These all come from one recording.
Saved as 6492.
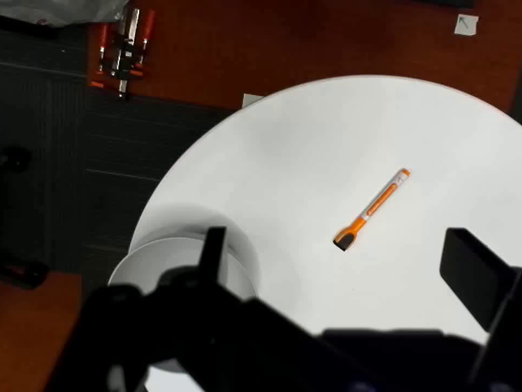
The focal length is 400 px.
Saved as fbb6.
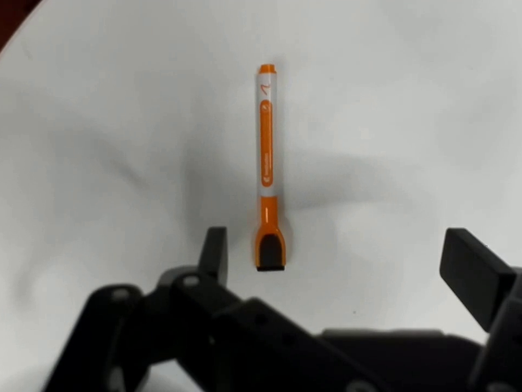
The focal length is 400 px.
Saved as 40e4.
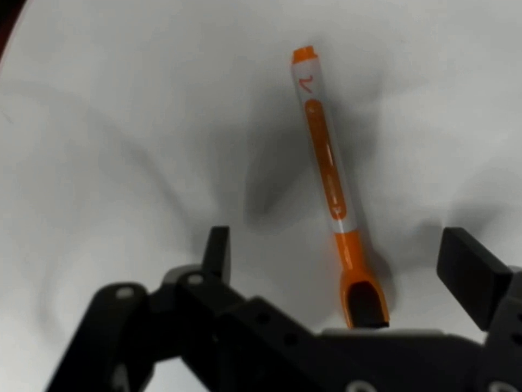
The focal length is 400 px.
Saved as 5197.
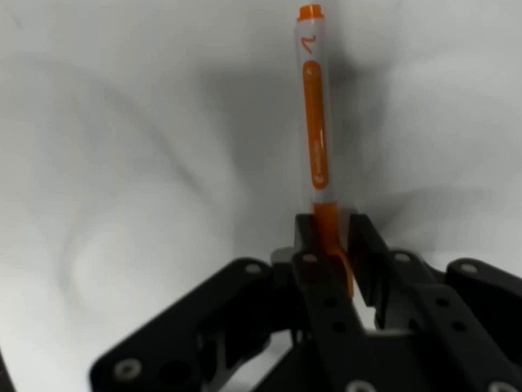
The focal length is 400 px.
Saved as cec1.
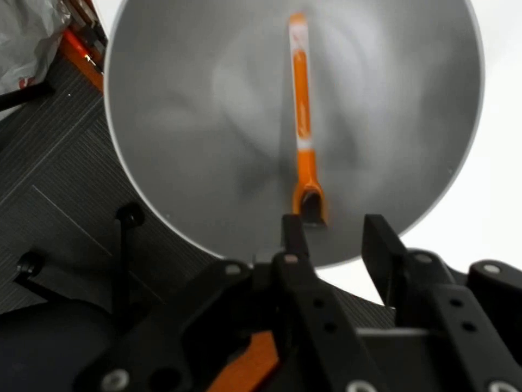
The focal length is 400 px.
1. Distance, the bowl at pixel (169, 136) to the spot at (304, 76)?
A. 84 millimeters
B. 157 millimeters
A.
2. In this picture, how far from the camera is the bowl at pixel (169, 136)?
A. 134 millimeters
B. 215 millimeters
B.
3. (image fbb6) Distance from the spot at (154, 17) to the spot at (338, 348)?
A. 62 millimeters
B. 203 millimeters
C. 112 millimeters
B.
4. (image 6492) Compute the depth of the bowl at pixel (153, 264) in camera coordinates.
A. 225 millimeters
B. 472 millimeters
B.
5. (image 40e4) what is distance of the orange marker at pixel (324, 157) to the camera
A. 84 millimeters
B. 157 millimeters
B.
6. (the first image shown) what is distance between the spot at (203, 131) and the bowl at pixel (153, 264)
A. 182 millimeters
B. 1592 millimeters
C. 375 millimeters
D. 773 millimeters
D.
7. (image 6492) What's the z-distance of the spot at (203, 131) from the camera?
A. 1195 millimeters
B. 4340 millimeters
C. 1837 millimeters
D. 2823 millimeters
A.
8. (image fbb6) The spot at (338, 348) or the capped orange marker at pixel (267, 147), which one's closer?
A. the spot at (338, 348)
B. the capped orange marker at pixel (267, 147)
A.
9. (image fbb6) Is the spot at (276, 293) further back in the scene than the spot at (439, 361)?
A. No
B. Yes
B.
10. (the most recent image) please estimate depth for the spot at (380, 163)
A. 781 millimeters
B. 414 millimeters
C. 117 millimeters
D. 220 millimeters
D.
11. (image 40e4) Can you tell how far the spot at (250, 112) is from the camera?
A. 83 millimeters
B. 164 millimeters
B.
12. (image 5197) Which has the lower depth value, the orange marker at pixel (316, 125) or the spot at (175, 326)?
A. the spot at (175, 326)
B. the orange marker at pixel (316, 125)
A.
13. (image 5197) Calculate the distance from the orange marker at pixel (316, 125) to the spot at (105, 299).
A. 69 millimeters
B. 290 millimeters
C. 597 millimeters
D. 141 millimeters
D.
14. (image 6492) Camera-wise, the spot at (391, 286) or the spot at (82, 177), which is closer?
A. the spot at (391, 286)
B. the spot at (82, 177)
A.
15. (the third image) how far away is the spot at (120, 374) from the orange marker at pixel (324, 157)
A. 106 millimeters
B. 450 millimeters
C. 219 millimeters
A.
